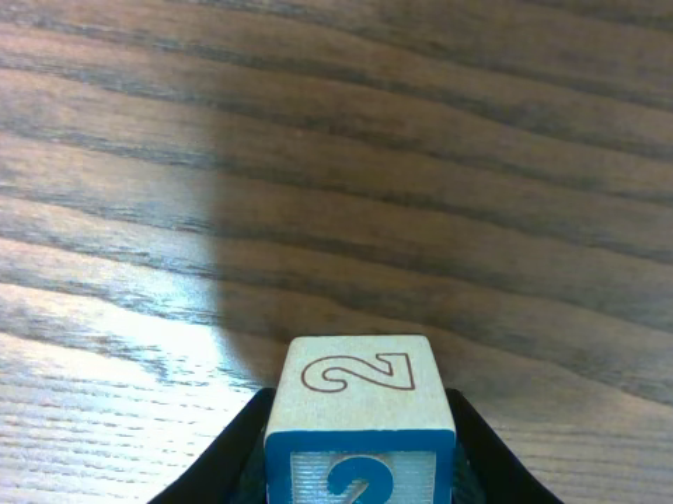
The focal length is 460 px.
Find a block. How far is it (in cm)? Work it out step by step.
Pixel: (359, 433)
Endpoints: (269, 420), (452, 420)
Size in the image = 452 - 269 = 183 px
Physical size ≈ 2.9 cm
Depth = focal length · physical size / size in the image = 460 · 2.9 / 183 = 7.3 cm
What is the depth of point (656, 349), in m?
0.100
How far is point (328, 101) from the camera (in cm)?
8.3
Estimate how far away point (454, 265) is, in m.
0.093
